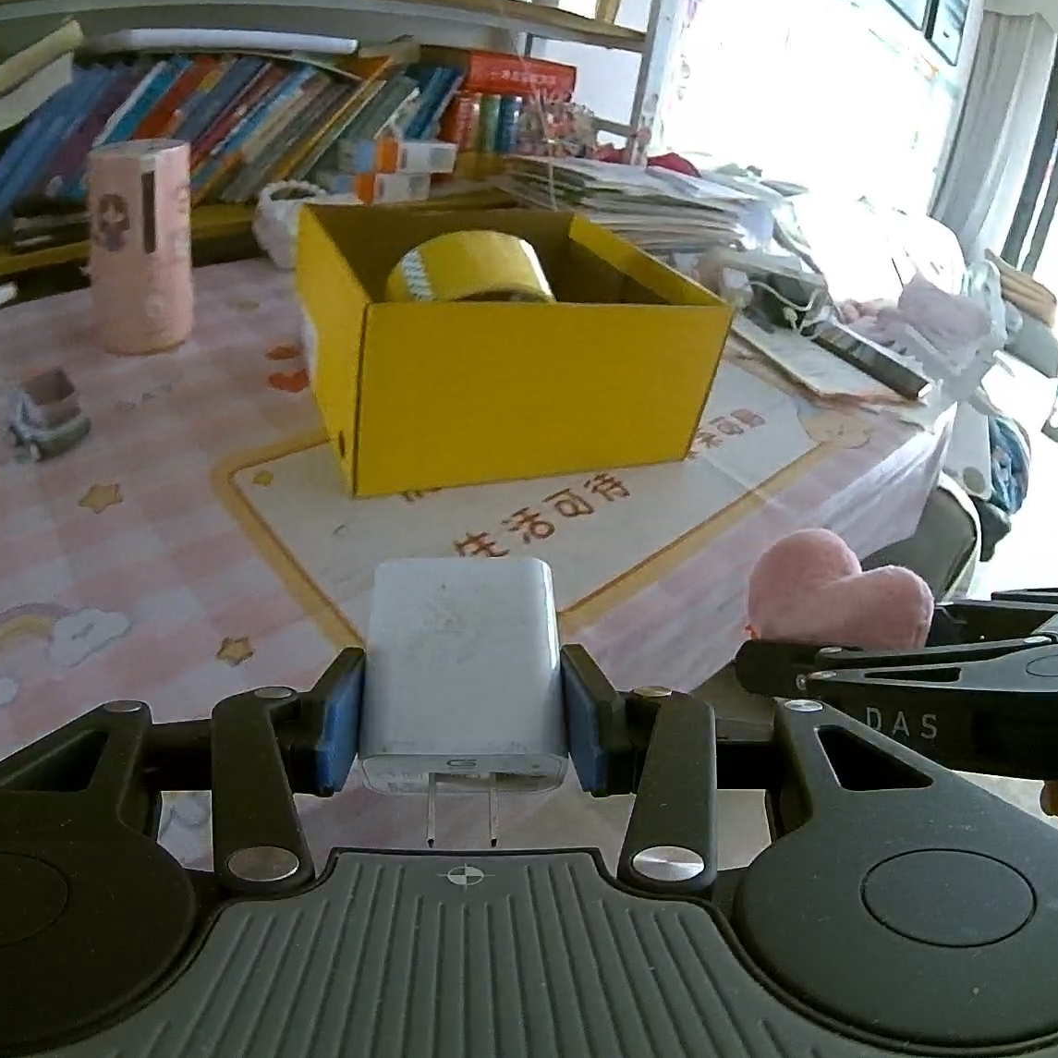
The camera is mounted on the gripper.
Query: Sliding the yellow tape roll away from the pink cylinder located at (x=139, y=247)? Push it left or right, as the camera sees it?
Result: right
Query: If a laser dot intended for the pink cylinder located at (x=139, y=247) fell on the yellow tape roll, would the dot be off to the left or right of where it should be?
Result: right
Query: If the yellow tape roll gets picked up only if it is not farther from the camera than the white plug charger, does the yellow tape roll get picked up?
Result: no
